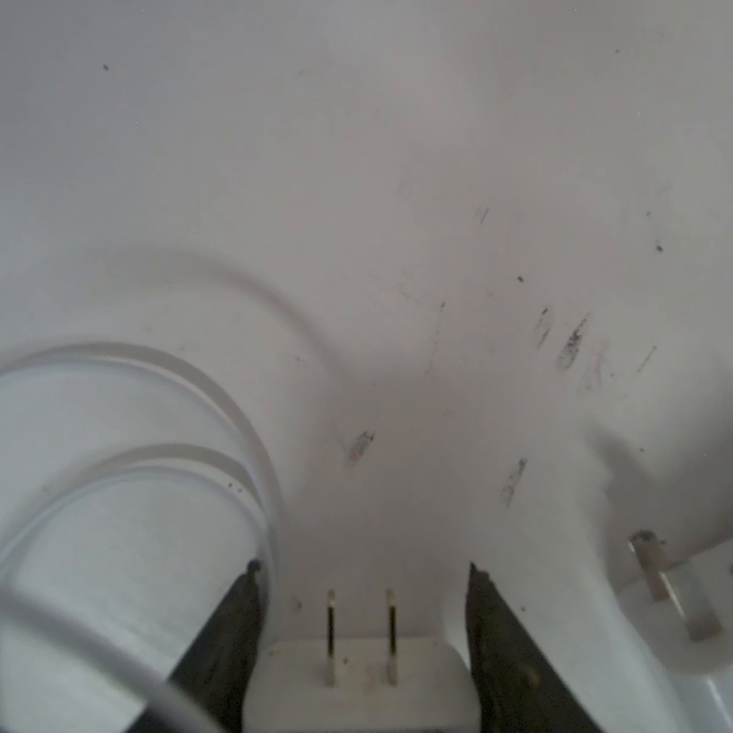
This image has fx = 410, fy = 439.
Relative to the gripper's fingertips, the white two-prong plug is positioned 1 mm to the right, 0 mm down and 17 mm back.
